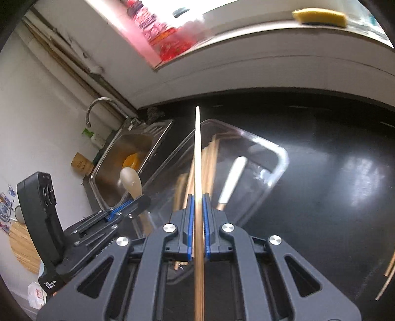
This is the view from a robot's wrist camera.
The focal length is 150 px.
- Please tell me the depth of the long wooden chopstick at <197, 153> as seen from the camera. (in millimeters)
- 154 mm
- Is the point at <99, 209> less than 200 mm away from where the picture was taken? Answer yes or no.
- no
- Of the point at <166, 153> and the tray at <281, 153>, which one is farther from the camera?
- the point at <166, 153>
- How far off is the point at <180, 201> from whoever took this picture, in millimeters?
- 286 mm
